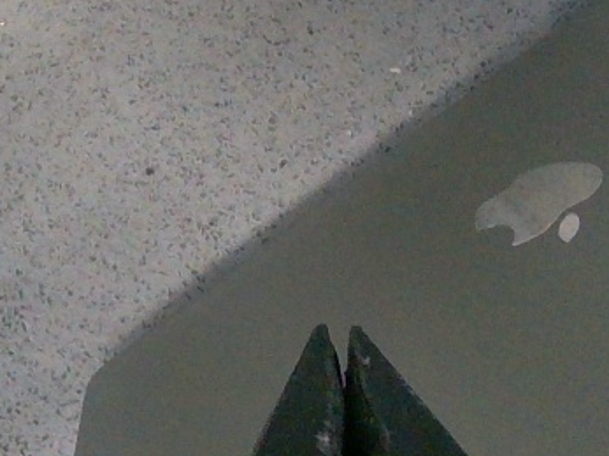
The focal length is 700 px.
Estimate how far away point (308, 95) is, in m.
0.301
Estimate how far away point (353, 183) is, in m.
0.279
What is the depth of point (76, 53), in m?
0.332
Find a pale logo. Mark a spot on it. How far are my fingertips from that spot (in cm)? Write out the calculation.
Where the fingertips would meet: pixel (324, 354), depth ≈ 10.2 cm
Pale logo: pixel (539, 202), depth ≈ 25.8 cm
Forward = object depth - fingertip depth = 25.8 - 10.2 = 15.6 cm
Right of the fingertips ≈ 9.3 cm
Down from the fingertips ≈ -2.3 cm
Straight-line distance = sqrt(forward^2 + right^2 + down^2) = sqrt(15.6^2 + 9.3^2 + (-2.3)^2) = 18.3 cm
